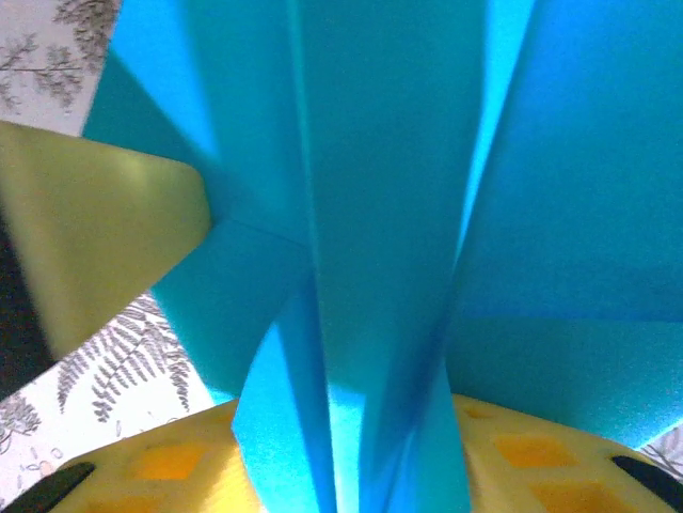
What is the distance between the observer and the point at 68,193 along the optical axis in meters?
0.061

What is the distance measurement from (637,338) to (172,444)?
0.081 meters

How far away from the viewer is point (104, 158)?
0.218 feet

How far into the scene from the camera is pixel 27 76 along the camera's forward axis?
135 mm

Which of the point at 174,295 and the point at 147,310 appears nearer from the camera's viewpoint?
the point at 174,295

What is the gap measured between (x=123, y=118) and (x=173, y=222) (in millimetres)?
29

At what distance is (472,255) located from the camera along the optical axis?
0.078 meters

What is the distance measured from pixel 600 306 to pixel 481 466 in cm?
3.4

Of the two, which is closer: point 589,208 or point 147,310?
point 589,208

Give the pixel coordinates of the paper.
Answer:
[374,192]

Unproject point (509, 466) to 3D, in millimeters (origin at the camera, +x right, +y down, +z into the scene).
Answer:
(24, 31, 61)

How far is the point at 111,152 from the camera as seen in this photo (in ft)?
0.223

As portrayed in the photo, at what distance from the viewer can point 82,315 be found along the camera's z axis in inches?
2.47

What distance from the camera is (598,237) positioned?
2.75 inches

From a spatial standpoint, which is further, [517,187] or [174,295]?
[174,295]

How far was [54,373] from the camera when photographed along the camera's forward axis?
0.159 m

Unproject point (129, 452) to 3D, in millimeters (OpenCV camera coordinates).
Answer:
(-35, 32, 67)
